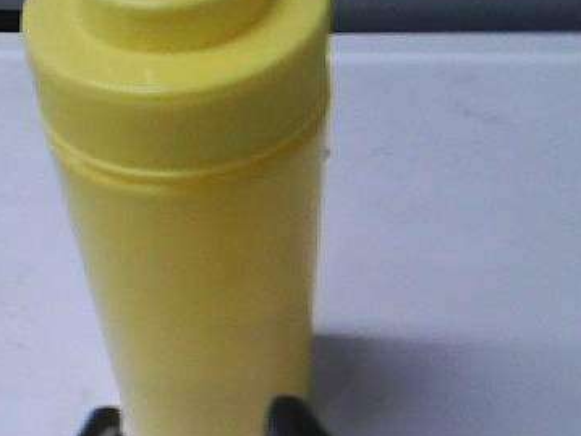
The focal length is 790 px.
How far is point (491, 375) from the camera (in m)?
0.280
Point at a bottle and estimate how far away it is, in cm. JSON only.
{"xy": [175, 34], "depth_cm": 14.3}
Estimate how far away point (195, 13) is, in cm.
14.0
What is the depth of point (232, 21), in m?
0.144
